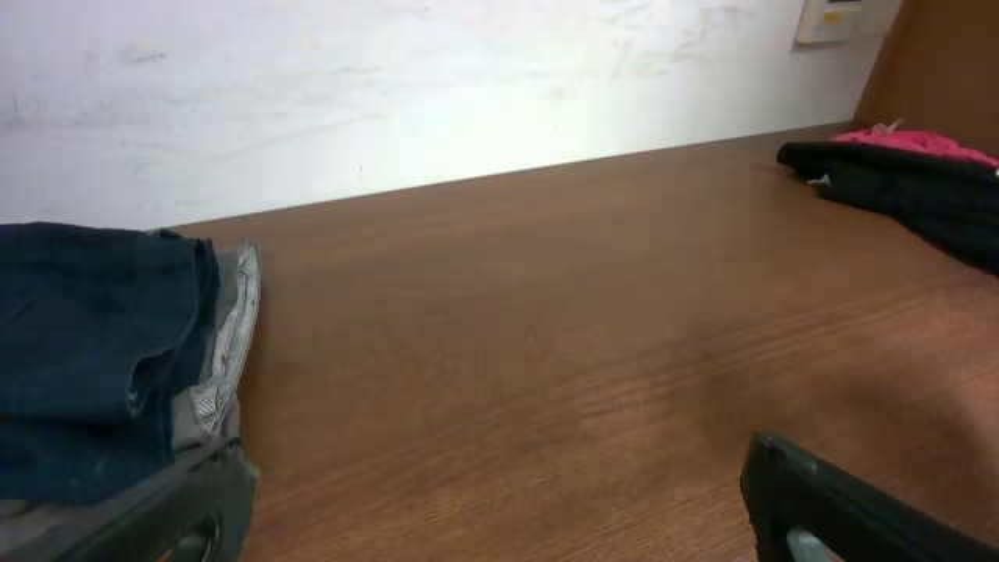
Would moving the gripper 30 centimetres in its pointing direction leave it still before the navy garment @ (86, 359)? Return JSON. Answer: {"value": false}
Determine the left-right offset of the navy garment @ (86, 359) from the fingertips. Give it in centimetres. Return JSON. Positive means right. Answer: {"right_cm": -20.6}
